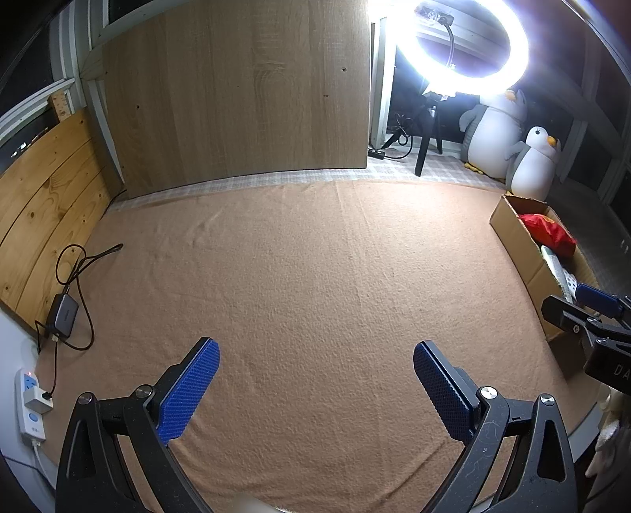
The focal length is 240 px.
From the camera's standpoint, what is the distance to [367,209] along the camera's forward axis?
0.382m

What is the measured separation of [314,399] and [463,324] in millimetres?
198

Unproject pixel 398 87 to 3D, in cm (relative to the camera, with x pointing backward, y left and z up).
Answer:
(-43.0, -19.0, 42.7)

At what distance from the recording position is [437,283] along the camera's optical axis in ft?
0.960

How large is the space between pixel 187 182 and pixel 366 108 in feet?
1.305

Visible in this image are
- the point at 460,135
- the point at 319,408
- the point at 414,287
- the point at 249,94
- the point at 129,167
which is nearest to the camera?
the point at 319,408

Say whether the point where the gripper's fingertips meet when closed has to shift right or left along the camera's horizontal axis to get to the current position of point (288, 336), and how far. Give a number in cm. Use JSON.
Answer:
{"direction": "left", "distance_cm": 3.1}

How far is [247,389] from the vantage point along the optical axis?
216 mm

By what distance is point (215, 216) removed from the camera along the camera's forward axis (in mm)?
376

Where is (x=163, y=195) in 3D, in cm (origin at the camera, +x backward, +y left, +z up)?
(-43.5, 33.6, 16.0)

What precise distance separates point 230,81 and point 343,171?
292mm

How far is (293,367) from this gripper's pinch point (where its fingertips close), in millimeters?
123

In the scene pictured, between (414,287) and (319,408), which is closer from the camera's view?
(319,408)

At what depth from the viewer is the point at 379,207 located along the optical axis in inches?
15.22

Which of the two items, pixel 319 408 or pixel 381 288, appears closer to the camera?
pixel 319 408

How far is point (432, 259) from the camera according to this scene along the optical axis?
1.044 ft

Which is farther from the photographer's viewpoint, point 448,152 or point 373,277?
point 448,152

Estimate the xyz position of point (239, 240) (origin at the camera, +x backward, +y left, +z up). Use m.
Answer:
(-0.341, 0.113, 0.041)

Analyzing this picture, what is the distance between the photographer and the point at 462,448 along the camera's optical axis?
0.165 metres

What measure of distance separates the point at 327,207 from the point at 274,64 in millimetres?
291

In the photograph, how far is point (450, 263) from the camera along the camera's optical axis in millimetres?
313

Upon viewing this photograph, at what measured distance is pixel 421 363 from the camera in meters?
0.097

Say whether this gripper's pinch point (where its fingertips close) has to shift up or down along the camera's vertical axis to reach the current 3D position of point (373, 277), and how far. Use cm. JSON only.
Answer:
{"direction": "up", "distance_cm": 2.5}

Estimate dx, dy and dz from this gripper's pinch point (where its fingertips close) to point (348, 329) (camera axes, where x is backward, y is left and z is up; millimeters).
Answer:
(-128, -34, -31)

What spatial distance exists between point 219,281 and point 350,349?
0.600 feet

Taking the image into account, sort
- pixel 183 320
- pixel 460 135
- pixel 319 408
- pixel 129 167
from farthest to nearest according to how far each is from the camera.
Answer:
pixel 460 135 → pixel 129 167 → pixel 183 320 → pixel 319 408

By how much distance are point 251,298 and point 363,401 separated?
0.563 ft
